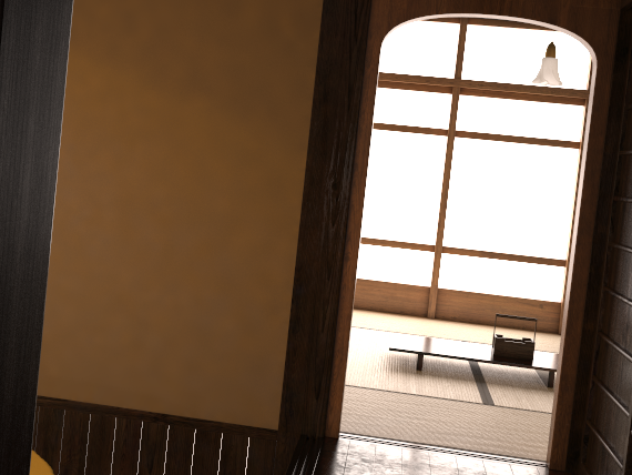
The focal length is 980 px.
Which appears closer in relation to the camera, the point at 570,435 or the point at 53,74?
the point at 53,74

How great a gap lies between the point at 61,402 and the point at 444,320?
4.63 m

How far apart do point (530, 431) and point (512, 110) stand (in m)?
8.21

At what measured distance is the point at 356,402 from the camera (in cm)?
521

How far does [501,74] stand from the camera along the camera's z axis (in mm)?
12694

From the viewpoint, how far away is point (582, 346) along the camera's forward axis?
14.3ft

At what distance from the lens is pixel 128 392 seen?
4.55 meters

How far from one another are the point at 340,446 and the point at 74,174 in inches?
68.0

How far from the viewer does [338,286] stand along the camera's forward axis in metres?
4.42

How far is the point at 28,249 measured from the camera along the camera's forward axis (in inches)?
23.3

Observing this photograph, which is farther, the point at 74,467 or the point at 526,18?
the point at 74,467

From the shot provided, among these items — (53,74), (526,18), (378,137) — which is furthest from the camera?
(378,137)

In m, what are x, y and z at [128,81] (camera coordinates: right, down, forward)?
(-0.86, -0.72, 4.45)

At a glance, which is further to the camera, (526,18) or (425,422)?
(425,422)

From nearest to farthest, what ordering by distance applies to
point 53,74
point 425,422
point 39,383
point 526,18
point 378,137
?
point 53,74, point 526,18, point 39,383, point 425,422, point 378,137

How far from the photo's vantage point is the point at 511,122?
1270cm

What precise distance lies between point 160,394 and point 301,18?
1833 millimetres

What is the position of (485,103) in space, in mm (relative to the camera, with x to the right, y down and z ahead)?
(2152, -1711, 12698)

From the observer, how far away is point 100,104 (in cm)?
447

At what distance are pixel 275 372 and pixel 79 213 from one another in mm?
1167

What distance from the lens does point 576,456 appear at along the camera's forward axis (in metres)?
4.38

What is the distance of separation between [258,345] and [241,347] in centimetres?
8

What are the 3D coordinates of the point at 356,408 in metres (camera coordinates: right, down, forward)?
(0.20, 0.87, 5.07)
